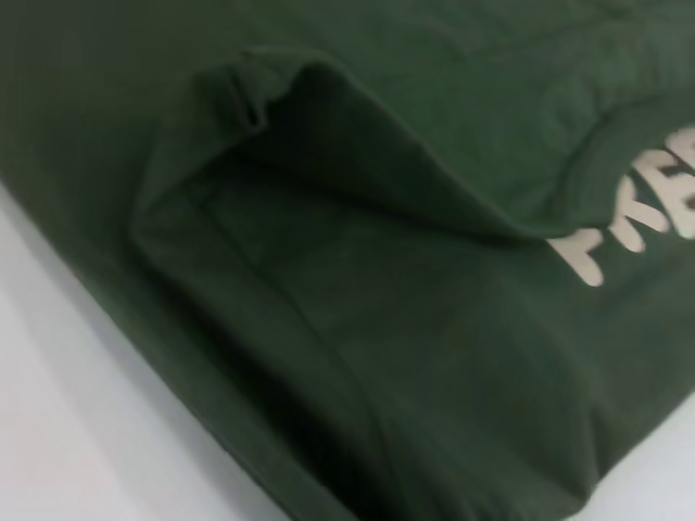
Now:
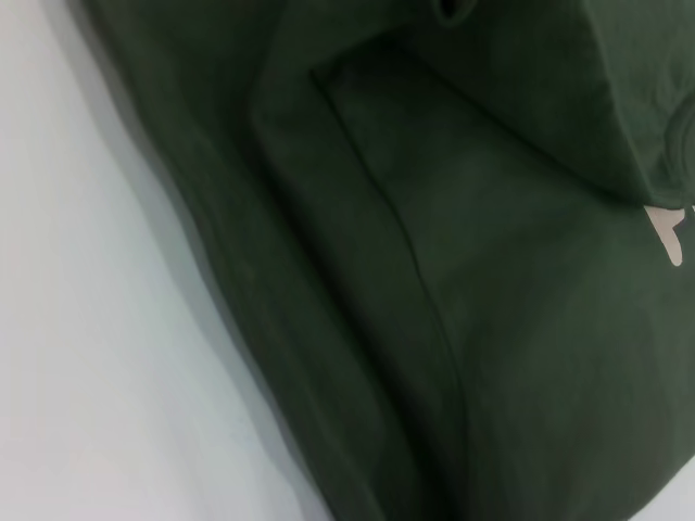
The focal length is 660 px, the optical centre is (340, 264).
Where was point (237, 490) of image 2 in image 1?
out of view
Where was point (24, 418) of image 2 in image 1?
out of view
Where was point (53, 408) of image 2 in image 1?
out of view
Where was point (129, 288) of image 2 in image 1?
out of view
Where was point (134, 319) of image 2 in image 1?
out of view
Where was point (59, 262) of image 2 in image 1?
out of view
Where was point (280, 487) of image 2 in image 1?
out of view
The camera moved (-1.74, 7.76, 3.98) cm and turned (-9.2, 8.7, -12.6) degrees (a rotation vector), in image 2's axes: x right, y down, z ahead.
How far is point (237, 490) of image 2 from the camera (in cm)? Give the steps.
In image 1: out of view, so can't triangulate
Estimated depth ≈ 16.1 cm
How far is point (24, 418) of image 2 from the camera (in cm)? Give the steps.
In image 1: out of view, so can't triangulate
Estimated depth ≈ 14.1 cm
